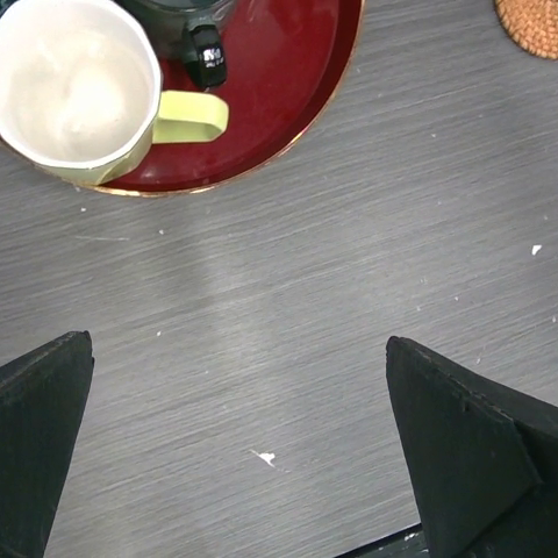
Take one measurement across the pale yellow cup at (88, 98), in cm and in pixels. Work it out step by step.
Real size ≈ 8.0 cm
Edge pixels: (32, 160), (147, 36)
Size in the image = sqrt((147 - 32)^2 + (160 - 36)^2) = 169 px
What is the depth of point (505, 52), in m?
0.401
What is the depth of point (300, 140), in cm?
37.5
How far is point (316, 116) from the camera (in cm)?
35.0
